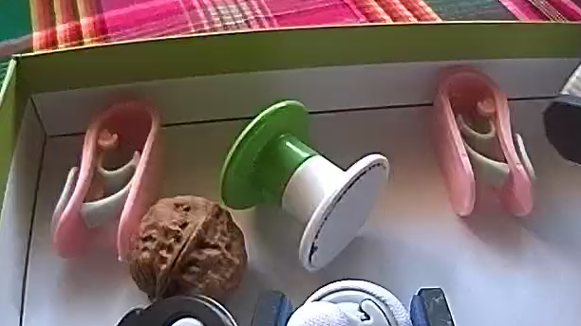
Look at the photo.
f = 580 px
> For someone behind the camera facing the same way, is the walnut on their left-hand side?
Yes.
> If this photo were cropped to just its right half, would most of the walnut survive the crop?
No.
